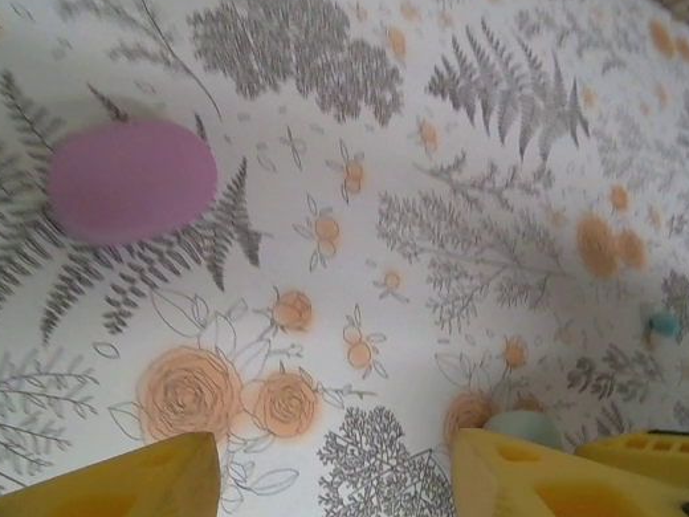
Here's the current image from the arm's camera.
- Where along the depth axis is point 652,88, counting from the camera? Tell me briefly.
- Point 652,88 sits about 18.2 in away.
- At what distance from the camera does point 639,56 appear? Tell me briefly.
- It's roughly 18.2 in from the lens.
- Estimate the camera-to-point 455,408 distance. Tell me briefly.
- Its depth is about 10.3 in.
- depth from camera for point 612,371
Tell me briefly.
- The depth is 13.3 in.
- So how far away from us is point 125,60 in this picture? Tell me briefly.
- Approximately 8.4 in.
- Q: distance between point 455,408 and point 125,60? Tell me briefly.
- Just about 8.8 in.
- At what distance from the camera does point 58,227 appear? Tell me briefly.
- Point 58,227 sits about 7.3 in away.
